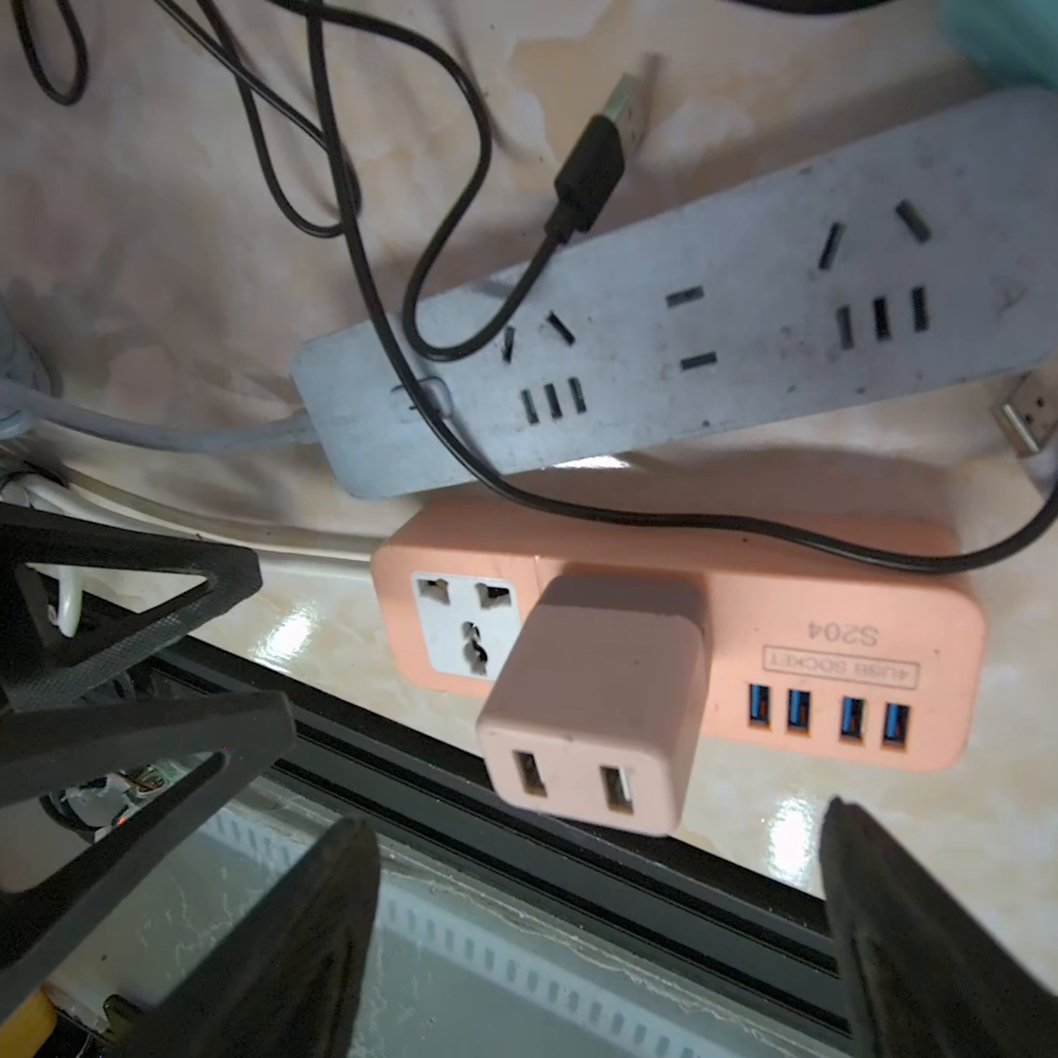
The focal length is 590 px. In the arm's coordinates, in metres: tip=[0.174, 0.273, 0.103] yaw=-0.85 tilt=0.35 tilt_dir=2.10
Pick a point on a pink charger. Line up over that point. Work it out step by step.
Pink charger: pixel (599, 707)
Spot straight below the gripper: (631, 774)
Offset right in the image ≈ -0.009 m
Offset up in the image ≈ 0.008 m
Image right, in the arm's axes = (cos(yaw), sin(yaw)) = (cos(-0.85), sin(-0.85)) = (0.660, -0.751)
Image up, in the arm's axes = (-sin(yaw), cos(yaw)) = (0.751, 0.660)
Move = offset right × image right + offset up × image up = -0.009 × (0.660, -0.751) + 0.008 × (0.751, 0.660) = (0.000, 0.012) m
New position = tip + move = (0.174, 0.273) + (0.000, 0.012) = (0.174, 0.285) m
Length of the move = √(0.000² + 0.012²) = 0.012 m
Lined up before the move (within 0.02 m)? 0.012 < 0.02, so yes
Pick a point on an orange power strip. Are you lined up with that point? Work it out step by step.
Orange power strip: pixel (868, 632)
Spot straight below the gripper: (631, 774)
Offset right in the image ≈ 0.041 m
Offset up in the image ≈ 0.008 m
Image right, in the arm's axes = (cos(yaw), sin(yaw)) = (cos(-0.85), sin(-0.85)) = (0.660, -0.751)
Image up, in the arm's axes = (-sin(yaw), cos(yaw)) = (0.751, 0.660)
Move = offset right × image right + offset up × image up = 0.041 × (0.660, -0.751) + 0.008 × (0.751, 0.660) = (0.033, -0.026) m
New position = tip + move = (0.174, 0.273) + (0.033, -0.026) = (0.207, 0.247) m
Length of the move = √(0.033² + (-0.026)²) = 0.042 m
Lined up (within 0.02 m)? 0.042 ≥ 0.02, so no
